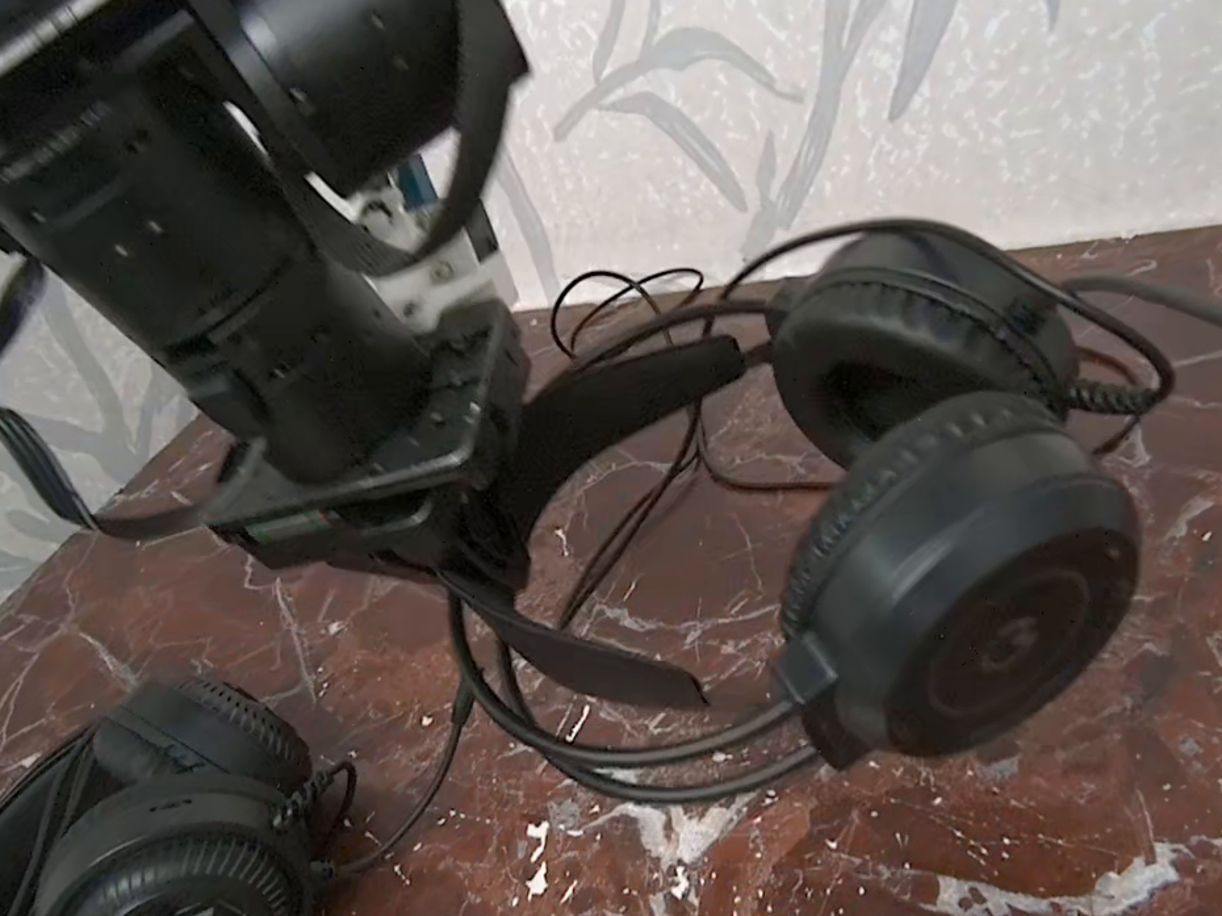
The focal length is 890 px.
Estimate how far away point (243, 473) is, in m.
0.29
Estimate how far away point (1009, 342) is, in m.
0.26
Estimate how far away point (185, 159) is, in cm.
21.5
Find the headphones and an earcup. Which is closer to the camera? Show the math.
Headphones: pixel (141, 873), depth ≈ 34.0 cm
Earcup: pixel (912, 325), depth ≈ 26.6 cm
Depths: 26.6 < 34.0
Answer: earcup
